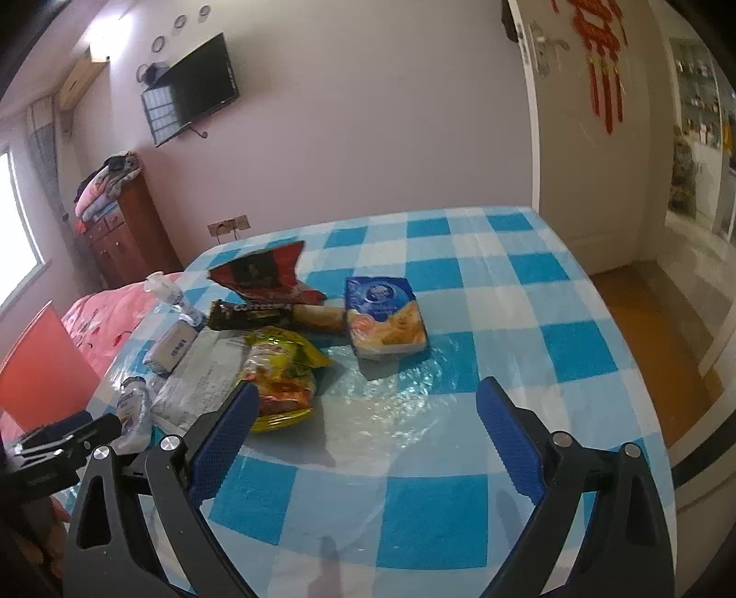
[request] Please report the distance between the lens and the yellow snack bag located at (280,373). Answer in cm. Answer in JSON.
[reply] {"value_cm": 17.2}
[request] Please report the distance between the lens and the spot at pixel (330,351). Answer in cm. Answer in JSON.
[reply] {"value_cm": 22.7}
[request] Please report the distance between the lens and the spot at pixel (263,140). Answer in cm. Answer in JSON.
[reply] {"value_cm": 123.0}
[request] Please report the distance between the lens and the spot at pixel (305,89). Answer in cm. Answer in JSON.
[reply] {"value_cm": 103.2}
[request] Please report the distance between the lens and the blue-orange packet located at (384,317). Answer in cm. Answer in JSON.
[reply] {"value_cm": 21.1}
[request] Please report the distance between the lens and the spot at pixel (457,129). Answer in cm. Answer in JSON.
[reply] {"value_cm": 106.7}
